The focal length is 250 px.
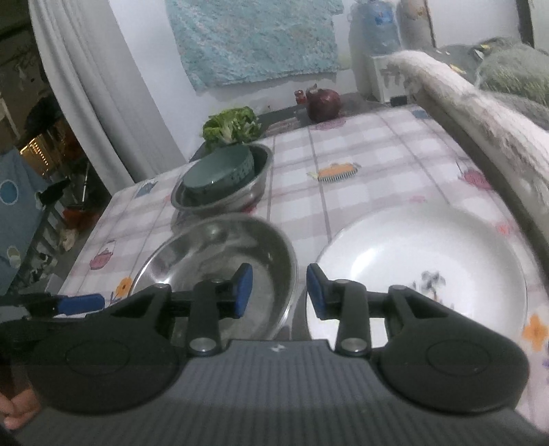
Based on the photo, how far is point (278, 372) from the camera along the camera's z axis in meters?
0.05

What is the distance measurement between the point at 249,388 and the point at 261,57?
6.942ft

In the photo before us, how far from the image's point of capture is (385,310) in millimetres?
82

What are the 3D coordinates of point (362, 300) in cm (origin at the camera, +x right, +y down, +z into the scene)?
(2.9, 3.1, 8.0)

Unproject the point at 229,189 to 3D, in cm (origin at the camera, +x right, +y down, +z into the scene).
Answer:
(-6.5, -2.6, 34.1)

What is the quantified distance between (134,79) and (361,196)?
1727 mm

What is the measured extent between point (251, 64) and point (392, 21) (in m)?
1.13

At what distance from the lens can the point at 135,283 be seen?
0.26 m

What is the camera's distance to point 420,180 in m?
0.29

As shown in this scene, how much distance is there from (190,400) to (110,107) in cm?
182.3

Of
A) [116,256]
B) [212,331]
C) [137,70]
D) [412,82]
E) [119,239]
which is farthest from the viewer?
[137,70]

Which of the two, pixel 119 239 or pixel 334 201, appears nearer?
pixel 334 201

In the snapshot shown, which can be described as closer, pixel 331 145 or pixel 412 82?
pixel 331 145

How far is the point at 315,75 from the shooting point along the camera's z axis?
183.3 cm

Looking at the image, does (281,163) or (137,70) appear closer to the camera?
(281,163)

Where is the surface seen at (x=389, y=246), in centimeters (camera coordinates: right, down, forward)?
(10.8, 3.7, 23.1)

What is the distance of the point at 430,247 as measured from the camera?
0.709 feet

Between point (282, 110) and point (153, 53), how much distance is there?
139.8 cm

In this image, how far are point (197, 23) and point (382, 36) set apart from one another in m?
1.41

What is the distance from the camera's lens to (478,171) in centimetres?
27.5

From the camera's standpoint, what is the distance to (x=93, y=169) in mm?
1529

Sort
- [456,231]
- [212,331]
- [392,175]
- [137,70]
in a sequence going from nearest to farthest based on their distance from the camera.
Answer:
[212,331] < [456,231] < [392,175] < [137,70]

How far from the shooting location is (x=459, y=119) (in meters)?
0.35
